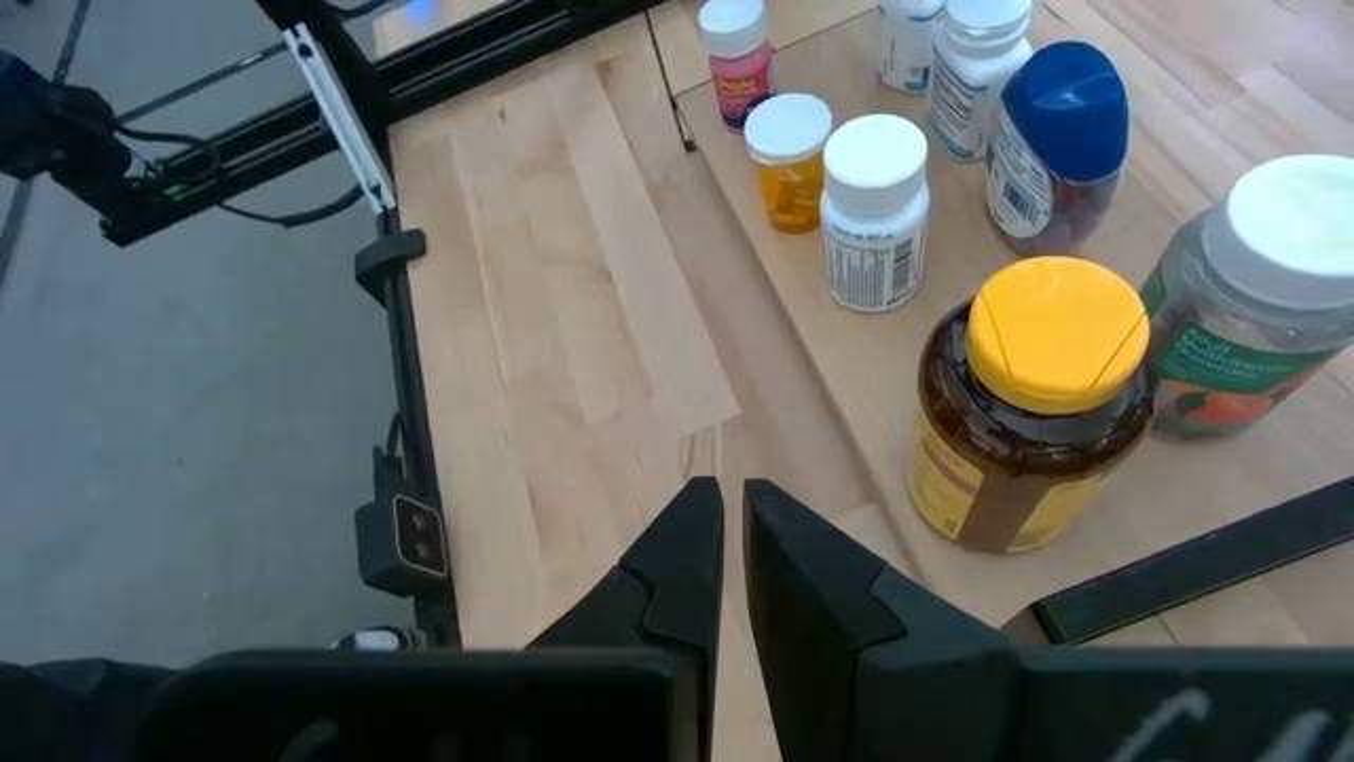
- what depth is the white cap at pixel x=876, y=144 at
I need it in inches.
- Close to 11.7 inches.
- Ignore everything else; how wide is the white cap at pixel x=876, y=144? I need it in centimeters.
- About 4.0 centimeters.
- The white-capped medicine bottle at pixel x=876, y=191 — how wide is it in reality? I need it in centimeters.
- About 4.6 centimeters across.
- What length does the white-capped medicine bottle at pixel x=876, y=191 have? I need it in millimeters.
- Somewhere around 95 millimeters.
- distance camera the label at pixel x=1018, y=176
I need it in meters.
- Approximately 0.325 meters.
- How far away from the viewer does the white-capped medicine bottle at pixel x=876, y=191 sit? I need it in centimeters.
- Roughly 28.9 centimeters from the viewpoint.
